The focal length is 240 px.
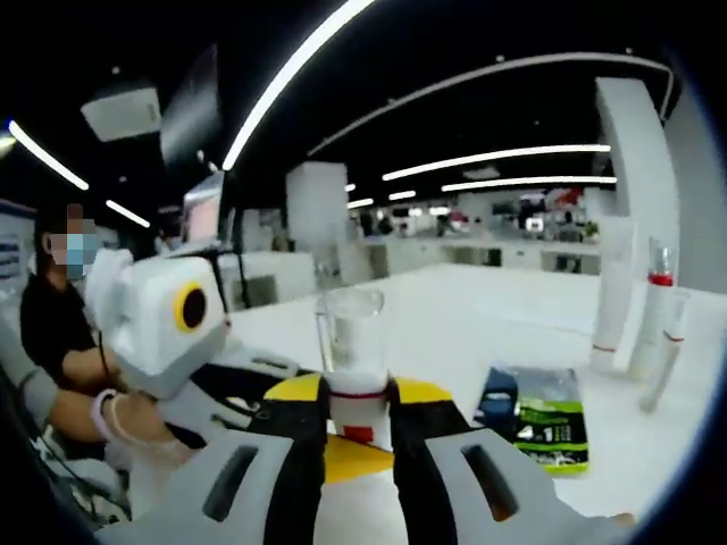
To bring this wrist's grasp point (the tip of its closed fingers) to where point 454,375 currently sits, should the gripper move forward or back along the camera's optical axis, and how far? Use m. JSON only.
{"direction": "forward", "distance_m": 0.139}

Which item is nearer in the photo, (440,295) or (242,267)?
(440,295)

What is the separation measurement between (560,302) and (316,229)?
4239mm

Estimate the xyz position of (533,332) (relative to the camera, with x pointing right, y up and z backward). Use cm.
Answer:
(31.3, -10.8, -34.6)

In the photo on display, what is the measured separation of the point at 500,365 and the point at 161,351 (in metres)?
0.352

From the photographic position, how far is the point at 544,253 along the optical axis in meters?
1.810

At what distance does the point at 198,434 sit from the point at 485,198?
4997mm

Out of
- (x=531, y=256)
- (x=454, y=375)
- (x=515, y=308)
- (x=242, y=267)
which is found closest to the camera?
(x=454, y=375)

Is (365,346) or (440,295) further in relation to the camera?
(440,295)

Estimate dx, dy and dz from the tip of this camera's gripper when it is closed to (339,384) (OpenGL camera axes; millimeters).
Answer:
(-21, 5, 28)

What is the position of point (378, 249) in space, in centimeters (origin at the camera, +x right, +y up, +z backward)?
(28.1, 35.8, -371.2)

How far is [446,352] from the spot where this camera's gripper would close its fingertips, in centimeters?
23.9

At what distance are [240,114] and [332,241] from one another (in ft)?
9.205

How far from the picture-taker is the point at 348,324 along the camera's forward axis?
90 millimetres

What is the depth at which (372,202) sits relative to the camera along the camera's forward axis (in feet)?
16.834

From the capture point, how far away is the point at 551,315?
40.5cm

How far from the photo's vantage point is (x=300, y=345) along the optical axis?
37.7cm

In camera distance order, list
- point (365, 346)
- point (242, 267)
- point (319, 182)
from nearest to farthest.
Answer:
point (365, 346), point (242, 267), point (319, 182)

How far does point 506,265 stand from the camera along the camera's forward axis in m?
1.972

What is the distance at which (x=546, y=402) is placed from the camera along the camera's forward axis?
0.534 ft

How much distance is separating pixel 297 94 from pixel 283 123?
0.787 metres

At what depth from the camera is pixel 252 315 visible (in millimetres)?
535

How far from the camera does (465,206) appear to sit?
14.372 ft

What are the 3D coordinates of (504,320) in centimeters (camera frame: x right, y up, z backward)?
(29.2, -9.8, -41.9)

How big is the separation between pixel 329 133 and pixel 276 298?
3.000 m

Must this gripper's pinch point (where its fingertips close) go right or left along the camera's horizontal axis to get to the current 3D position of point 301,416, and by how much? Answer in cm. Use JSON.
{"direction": "left", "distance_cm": 3.3}
